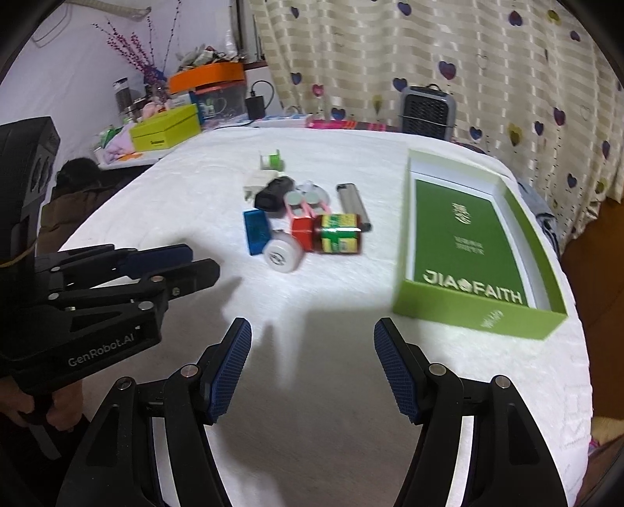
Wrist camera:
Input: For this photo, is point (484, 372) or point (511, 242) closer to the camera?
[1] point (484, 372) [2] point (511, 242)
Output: [1]
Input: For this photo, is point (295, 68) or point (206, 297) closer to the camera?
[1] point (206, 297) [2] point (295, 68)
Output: [1]
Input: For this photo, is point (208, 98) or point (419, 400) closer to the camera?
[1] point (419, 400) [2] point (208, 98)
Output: [1]
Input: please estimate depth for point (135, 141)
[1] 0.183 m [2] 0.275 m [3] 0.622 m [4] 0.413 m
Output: [3]
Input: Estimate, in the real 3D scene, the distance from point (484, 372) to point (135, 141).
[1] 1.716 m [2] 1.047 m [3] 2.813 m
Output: [2]
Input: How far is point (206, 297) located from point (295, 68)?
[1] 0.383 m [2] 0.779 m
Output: [2]
